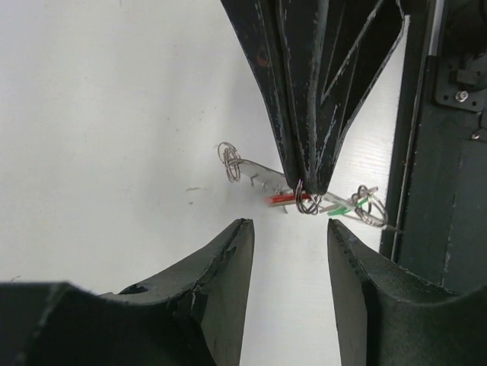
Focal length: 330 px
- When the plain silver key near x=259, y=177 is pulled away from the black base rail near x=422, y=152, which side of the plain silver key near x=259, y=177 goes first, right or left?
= left
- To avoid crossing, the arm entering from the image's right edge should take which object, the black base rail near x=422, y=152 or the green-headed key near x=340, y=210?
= the black base rail
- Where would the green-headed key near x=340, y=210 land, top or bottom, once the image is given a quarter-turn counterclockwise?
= top
